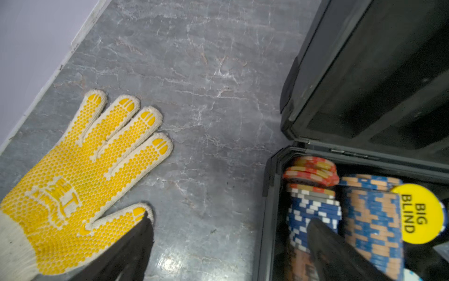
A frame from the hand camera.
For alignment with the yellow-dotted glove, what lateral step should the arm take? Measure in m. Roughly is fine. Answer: About 0.18 metres to the left, I think.
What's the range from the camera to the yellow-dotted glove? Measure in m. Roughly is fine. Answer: It's 0.17 metres away.
